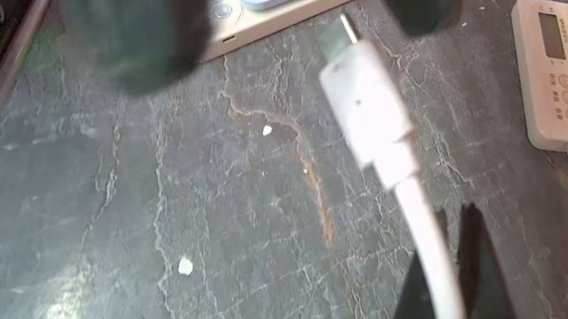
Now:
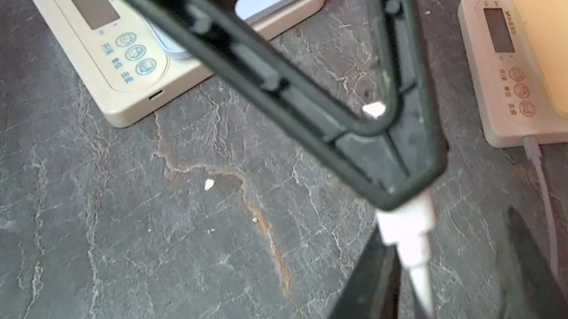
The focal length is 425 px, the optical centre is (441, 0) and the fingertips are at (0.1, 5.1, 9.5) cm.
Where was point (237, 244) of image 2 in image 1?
[288, 190]
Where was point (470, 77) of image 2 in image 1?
[519, 76]
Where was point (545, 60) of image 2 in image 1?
out of view
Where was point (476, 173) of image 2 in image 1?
[516, 169]
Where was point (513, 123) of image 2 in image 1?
[558, 127]
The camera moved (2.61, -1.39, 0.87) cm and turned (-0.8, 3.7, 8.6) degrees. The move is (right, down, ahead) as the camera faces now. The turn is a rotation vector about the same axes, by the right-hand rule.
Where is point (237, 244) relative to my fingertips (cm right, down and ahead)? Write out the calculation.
Match in image 1: (288, 190)
Lens distortion: small
Without the rotation = (288, 190) rotated by (0.8, -3.7, -8.6) degrees = (288, 210)
Shift in x = 288 - 237 = 51 px
Pixels from centre = 288 - 441 = -153 px
Depth = (focal length × move right - pixels from centre × move ahead) / shift = (425 × 2.61 - (-153) × 0.87) / 51 = (1109.25 - (-133.11)) / 51 = 1242.36 / 51 = 24.4 cm
Right of the camera ≈ -11.7 cm
Down from the camera ≈ 13.2 cm
Offset = (right, down, depth) - fingertips = (-11.7, 13.2, 24.4) - (0.1, 5.1, 9.5) = (-11.8, 8.1, 14.9) cm
Between the fingers? no
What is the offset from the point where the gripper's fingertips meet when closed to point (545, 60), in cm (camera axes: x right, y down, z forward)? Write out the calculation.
Match in image 1: out of view, so can't triangulate
Estimated depth ≈ 34.6 cm
Right of the camera ≈ 8.4 cm
Down from the camera ≈ 4.6 cm
Offset = (right, down, depth) - fingertips = (8.4, 4.6, 34.6) - (0.1, 5.1, 9.5) = (8.3, -0.5, 25.1) cm
Between the fingers? no
